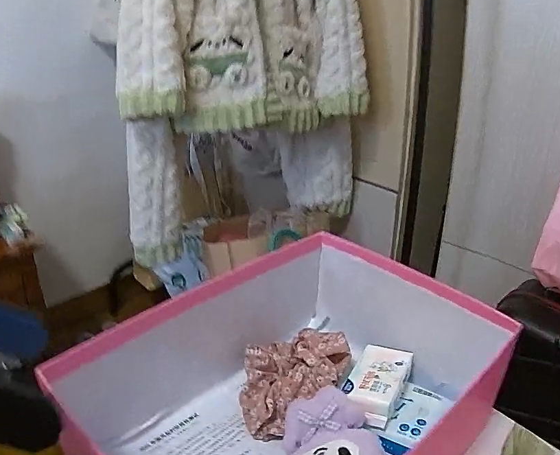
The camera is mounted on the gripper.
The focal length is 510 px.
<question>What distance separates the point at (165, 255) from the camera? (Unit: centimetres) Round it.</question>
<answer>112 centimeters</answer>
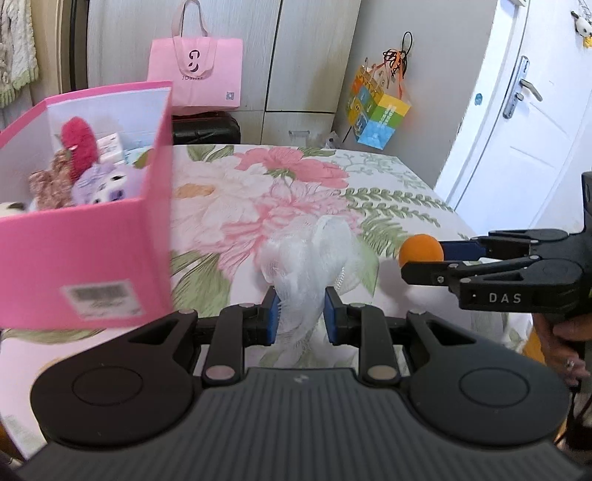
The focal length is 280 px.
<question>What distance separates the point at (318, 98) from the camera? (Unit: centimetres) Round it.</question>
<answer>111 centimeters</answer>
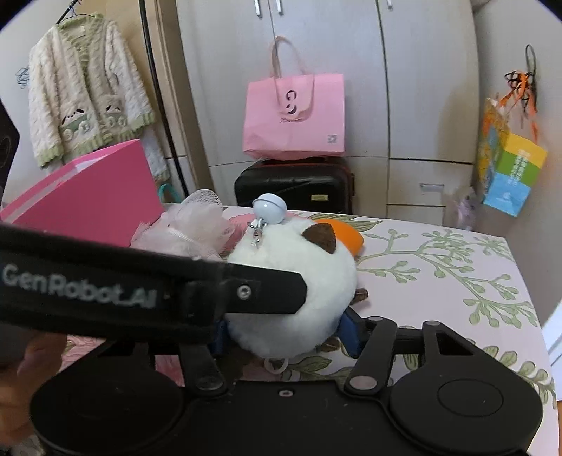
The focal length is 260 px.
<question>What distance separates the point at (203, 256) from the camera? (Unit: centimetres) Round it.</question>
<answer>20 centimeters</answer>
